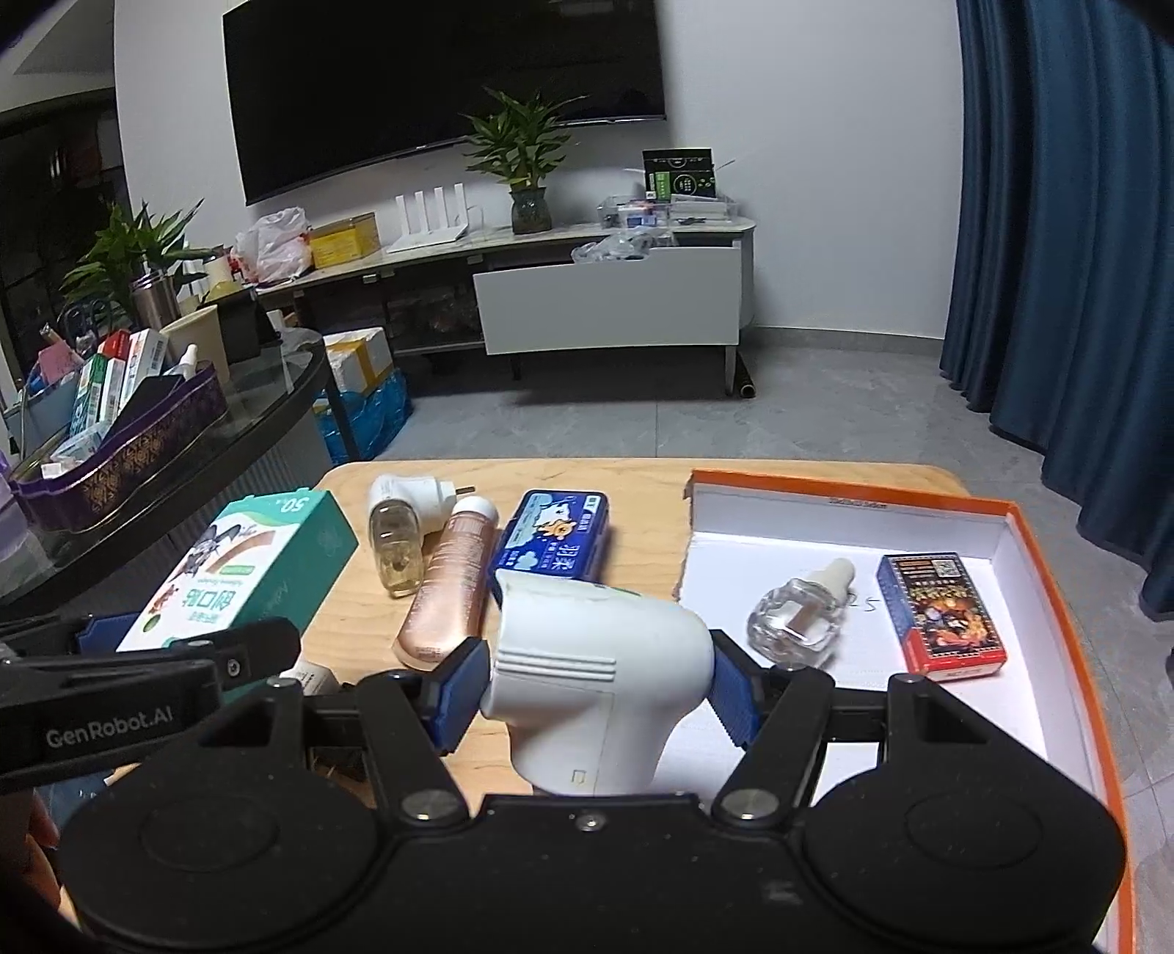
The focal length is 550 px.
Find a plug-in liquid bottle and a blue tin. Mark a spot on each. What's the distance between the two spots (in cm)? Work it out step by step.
Plug-in liquid bottle: at (397, 536), depth ≈ 31.9 cm
Blue tin: at (555, 540), depth ≈ 31.2 cm
Difference across the image ≈ 9.8 cm
Depth difference = 31.9 - 31.2 = 0.7 cm
Total distance = sqrt(difference across the image^2 + depth difference^2) = sqrt(9.8^2 + 0.7^2) = 9.8 cm
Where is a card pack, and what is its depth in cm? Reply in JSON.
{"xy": [940, 613], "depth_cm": 24.4}
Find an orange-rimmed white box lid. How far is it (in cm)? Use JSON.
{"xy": [1020, 533], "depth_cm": 25.6}
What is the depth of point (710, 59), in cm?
104.0
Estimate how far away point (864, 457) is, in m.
1.057
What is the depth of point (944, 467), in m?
1.005
